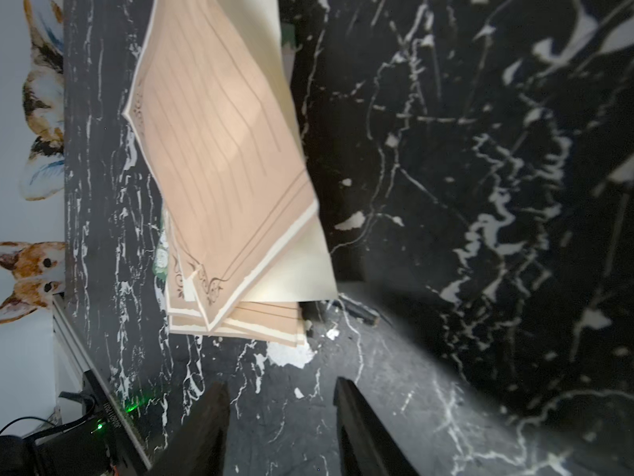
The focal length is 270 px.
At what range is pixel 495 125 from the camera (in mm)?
98

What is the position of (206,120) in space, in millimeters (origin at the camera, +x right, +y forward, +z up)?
(-59, 134, 57)

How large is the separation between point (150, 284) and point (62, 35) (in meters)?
0.44

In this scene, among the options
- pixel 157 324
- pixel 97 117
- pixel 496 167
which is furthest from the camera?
pixel 97 117

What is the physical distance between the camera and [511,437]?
10.0 cm

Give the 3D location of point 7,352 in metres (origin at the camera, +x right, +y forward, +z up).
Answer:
(-0.587, 0.427, -0.203)

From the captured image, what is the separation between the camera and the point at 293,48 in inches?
5.35

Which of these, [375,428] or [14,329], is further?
[14,329]

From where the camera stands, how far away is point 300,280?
0.12 m

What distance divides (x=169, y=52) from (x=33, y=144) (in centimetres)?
45.4

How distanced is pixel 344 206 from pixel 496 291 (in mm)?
64

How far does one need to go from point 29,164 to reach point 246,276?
533 mm

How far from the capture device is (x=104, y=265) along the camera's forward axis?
0.30 meters

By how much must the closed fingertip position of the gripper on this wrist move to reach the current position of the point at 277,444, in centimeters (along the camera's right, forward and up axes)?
(-1.3, 6.7, -6.7)

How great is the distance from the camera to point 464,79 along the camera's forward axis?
10.1 cm

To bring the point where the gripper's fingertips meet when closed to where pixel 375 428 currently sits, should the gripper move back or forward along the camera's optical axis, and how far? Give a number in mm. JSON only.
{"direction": "back", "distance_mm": 24}

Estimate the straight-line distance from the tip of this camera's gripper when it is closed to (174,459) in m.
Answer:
0.04

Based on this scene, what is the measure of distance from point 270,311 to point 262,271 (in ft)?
0.07

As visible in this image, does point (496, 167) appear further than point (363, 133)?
No

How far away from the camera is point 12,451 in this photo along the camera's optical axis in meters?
0.23

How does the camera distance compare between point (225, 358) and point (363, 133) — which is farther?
point (225, 358)

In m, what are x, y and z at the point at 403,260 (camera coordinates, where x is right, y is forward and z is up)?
(0.035, 0.115, -0.009)

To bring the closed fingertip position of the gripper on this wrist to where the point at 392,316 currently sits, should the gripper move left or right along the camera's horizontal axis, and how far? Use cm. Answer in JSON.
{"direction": "right", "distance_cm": 4.3}

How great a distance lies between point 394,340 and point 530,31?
10.9cm

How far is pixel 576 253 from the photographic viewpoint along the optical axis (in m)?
0.09

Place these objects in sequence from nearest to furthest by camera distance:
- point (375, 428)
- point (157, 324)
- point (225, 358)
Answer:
point (375, 428) < point (225, 358) < point (157, 324)

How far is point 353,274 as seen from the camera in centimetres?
12.7
